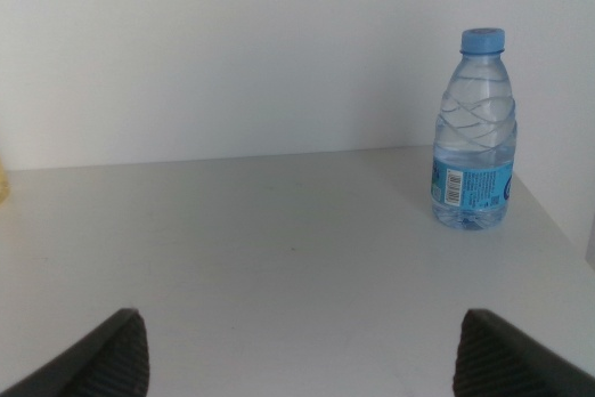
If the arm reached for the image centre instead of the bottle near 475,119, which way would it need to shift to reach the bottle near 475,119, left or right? Right.
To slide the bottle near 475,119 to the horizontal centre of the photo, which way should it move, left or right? Left.
